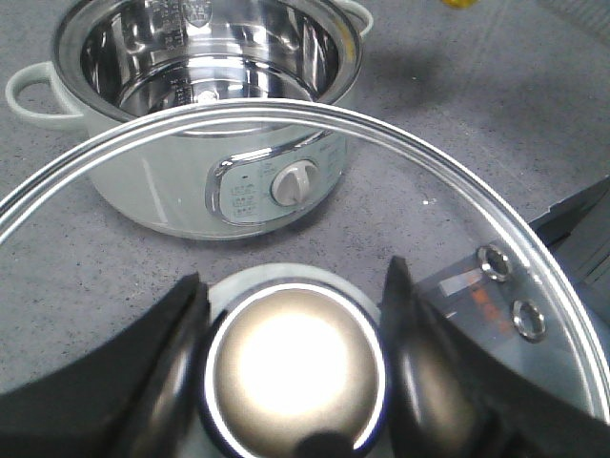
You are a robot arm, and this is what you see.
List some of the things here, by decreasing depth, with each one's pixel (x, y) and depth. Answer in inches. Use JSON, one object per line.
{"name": "electric cooking pot", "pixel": [112, 63], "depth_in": 16.6}
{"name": "electric cooking pot", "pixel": [414, 309], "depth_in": 4.0}

